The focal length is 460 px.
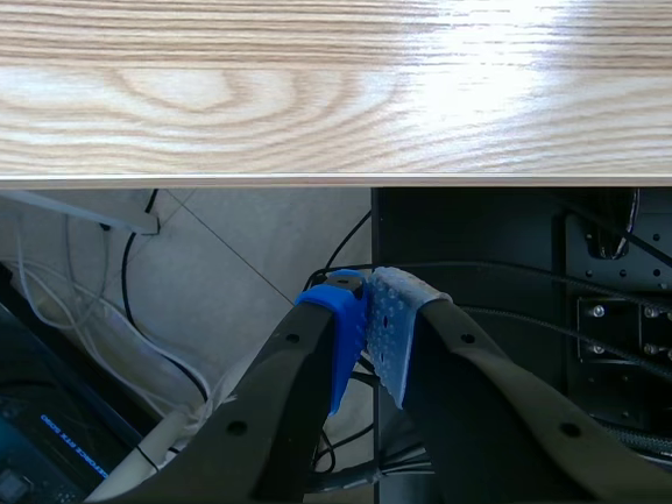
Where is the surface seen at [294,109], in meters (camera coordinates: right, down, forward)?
(-0.014, -0.046, 0.150)

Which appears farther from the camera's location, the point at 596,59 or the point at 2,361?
the point at 2,361

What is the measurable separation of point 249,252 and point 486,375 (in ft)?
2.705

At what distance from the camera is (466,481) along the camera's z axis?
0.084m

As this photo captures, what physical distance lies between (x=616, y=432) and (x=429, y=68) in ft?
1.112

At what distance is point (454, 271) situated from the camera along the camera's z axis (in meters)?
0.388

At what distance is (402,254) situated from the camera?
15.21 inches

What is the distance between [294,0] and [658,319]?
0.380 meters

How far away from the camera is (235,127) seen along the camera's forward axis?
14.8cm

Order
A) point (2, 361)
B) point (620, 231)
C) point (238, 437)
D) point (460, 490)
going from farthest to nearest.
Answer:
point (2, 361) > point (620, 231) > point (460, 490) > point (238, 437)

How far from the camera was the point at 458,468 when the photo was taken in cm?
8.7

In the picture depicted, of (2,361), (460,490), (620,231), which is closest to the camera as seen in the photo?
(460,490)

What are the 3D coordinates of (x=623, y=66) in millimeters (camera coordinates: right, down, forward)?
(98, -63, 159)

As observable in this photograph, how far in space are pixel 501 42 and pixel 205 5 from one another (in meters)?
0.098

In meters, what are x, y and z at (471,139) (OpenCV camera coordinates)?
(0.045, -0.037, 0.154)

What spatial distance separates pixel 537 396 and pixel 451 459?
0.026 m

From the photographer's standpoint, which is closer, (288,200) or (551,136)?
(551,136)

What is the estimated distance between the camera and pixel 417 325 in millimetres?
102

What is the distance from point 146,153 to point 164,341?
31.22 inches

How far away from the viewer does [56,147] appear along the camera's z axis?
0.143 meters

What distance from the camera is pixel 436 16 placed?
0.507ft

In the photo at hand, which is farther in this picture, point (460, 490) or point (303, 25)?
point (303, 25)

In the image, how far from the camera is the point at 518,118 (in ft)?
0.510
